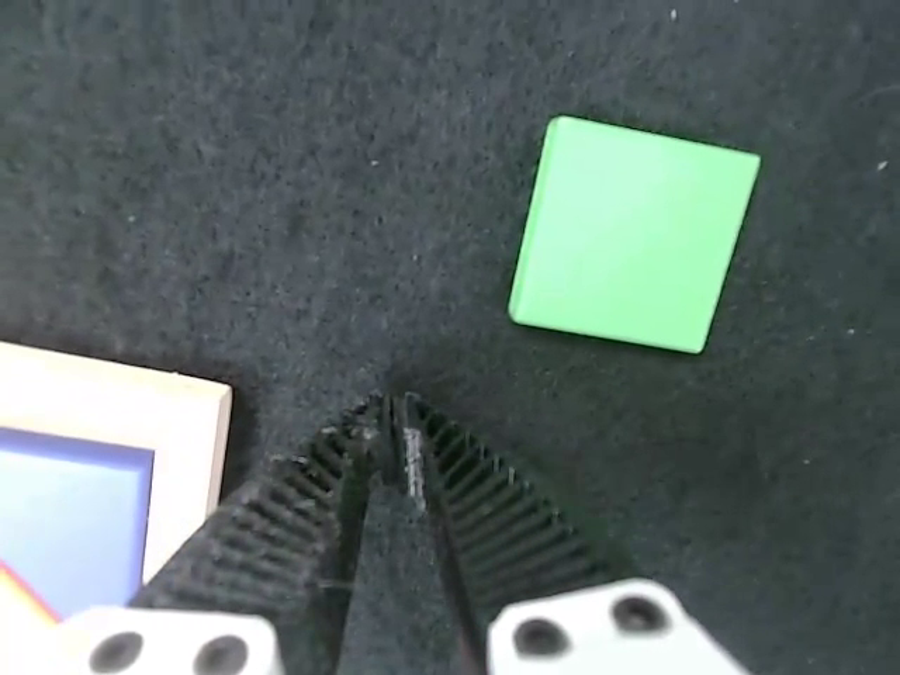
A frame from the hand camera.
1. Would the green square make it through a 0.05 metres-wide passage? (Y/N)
Y
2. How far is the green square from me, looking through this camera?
About 0.111 metres from the camera.
